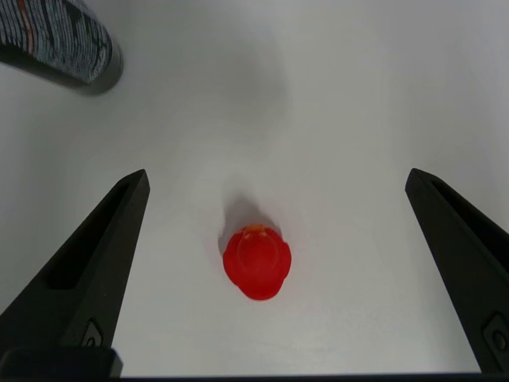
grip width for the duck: 48mm.
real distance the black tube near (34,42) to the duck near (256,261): 158mm.
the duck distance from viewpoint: 213mm.
